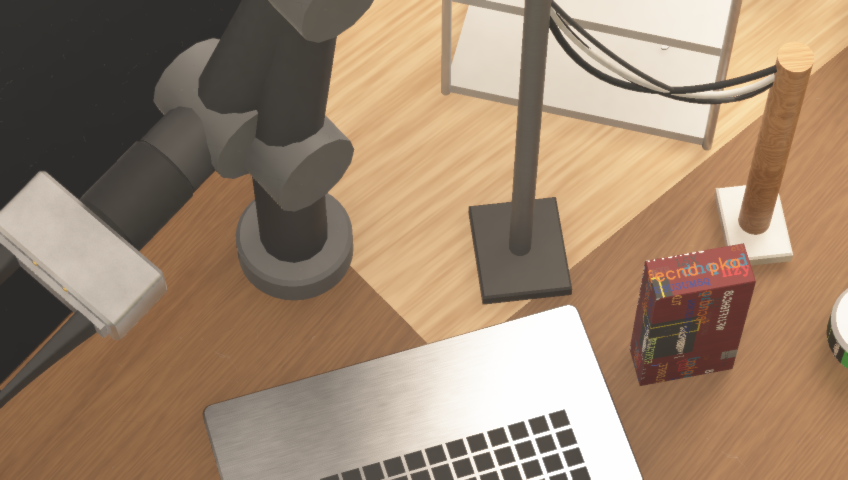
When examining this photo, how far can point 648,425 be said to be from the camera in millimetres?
2022

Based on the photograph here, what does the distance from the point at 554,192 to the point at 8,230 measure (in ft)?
1.763

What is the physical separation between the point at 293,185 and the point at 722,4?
0.433 m

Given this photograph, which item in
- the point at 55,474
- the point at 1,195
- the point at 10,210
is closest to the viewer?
the point at 10,210

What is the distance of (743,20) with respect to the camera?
2232mm

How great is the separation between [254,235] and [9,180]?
20.16 inches

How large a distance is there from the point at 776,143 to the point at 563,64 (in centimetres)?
30.0

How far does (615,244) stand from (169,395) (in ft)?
1.418

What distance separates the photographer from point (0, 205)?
250.4 centimetres

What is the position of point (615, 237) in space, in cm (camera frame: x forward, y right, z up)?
(211.5, 17.7, 0.2)

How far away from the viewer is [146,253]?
2.107 m

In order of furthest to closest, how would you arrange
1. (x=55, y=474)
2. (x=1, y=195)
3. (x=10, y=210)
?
(x=1, y=195) → (x=55, y=474) → (x=10, y=210)

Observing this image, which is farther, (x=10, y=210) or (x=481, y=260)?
(x=481, y=260)

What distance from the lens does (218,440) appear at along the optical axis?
78.82 inches

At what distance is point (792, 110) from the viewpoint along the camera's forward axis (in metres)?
1.913

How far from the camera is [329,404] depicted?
2.019m

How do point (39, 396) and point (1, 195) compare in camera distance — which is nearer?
point (39, 396)

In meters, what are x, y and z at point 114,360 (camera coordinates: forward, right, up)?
(2.053, -0.278, -0.108)

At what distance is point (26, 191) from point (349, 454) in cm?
36.7

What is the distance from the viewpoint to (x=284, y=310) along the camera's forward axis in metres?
2.078

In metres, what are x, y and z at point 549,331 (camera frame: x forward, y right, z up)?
(2.054, 0.113, -0.082)

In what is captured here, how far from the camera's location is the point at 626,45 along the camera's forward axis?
2.202m
